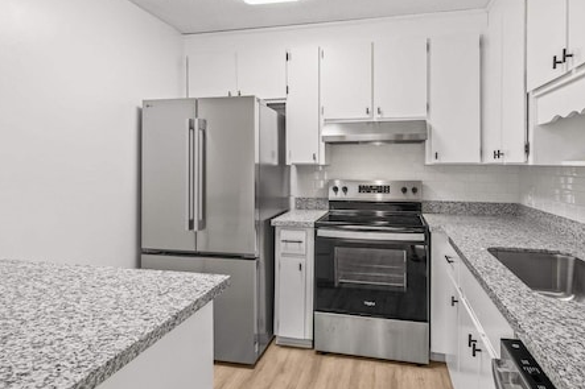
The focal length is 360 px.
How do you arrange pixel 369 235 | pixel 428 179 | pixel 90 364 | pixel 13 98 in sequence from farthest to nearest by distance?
pixel 428 179 > pixel 369 235 > pixel 13 98 > pixel 90 364

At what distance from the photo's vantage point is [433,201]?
2965 mm

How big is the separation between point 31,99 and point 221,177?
44.6 inches

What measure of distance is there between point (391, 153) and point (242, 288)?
162cm

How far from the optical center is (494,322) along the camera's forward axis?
3.92 feet

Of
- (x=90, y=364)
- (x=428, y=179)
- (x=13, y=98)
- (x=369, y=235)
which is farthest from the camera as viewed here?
(x=428, y=179)

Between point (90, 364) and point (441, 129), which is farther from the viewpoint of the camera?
point (441, 129)

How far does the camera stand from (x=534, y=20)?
65.1 inches

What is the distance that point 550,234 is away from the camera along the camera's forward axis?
2.07m

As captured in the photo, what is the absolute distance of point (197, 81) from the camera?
3.16 meters

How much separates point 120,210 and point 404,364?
2211 millimetres

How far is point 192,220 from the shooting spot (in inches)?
102

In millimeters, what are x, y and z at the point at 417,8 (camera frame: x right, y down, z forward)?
(957, -1418, 2608)

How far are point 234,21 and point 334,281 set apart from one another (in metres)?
2.20

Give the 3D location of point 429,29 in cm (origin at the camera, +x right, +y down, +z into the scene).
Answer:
(109, -130, 271)

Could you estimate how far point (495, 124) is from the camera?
2.36 meters

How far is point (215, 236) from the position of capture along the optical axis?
2582 millimetres

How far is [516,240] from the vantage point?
1.86 m

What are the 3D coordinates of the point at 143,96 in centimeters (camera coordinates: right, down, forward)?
(-113, -75, 275)

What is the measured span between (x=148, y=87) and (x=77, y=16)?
0.72 m

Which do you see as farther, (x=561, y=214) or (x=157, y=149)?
(x=157, y=149)

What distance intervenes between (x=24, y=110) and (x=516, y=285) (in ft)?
7.63

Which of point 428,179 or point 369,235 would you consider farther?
point 428,179
